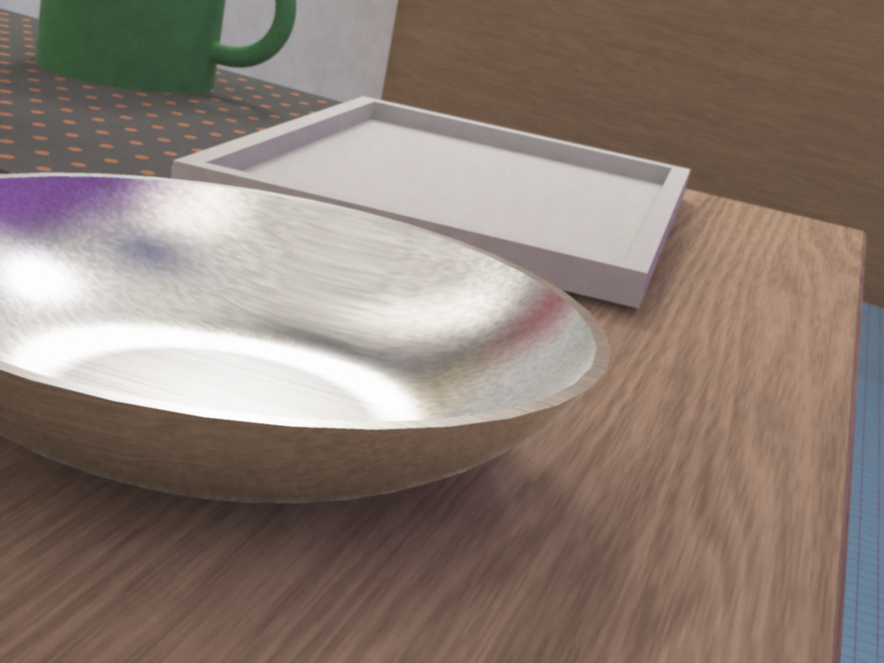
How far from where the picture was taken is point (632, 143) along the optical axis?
14.211ft

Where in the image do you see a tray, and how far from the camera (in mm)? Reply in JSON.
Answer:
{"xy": [469, 188], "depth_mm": 538}

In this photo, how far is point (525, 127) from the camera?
4.56m

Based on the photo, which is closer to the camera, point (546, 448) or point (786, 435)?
point (546, 448)

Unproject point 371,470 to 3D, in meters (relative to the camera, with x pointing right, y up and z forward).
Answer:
(-0.012, -0.023, 0.225)

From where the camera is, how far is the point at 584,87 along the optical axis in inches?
173.51

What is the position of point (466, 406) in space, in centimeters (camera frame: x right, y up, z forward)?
(0.5, -1.6, 29.7)

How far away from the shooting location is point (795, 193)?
403.2 cm

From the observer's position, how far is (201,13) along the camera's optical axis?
0.63 metres

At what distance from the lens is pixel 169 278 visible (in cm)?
33.4

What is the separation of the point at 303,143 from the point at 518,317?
10.34 inches

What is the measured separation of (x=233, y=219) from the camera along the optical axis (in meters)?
0.35

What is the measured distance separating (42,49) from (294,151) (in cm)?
16.5

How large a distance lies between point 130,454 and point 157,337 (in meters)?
0.10

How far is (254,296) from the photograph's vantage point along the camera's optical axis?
337 mm

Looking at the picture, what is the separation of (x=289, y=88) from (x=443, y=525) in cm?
48.4

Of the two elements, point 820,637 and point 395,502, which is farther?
point 395,502
